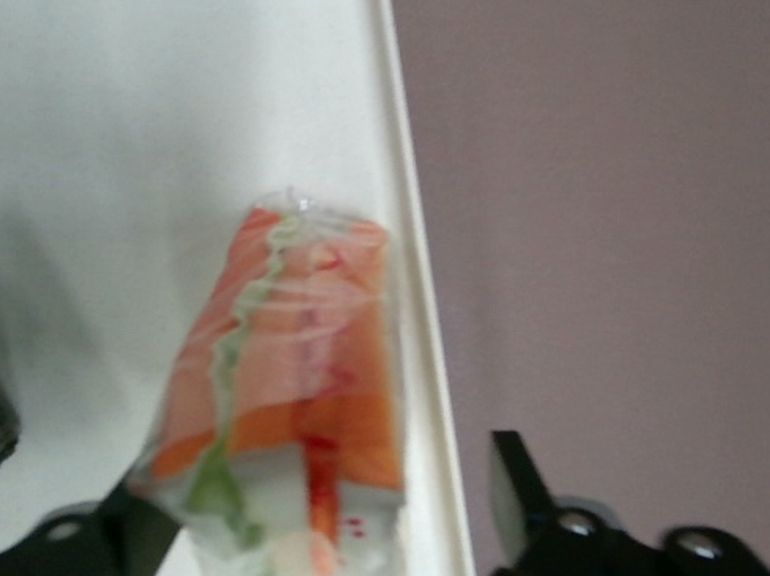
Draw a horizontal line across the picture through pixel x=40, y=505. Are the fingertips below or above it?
above
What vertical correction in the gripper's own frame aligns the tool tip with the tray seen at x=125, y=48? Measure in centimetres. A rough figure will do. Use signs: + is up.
11
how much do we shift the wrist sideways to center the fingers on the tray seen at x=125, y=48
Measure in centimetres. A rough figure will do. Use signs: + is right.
-8
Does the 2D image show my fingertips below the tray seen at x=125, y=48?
yes
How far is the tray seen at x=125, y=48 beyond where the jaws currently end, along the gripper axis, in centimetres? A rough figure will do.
6
